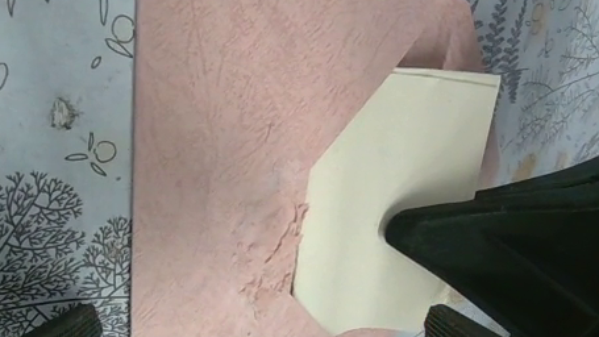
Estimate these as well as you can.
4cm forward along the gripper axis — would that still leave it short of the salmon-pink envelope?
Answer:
yep
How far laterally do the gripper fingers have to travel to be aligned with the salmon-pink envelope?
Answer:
Something like 0.3cm to the right.
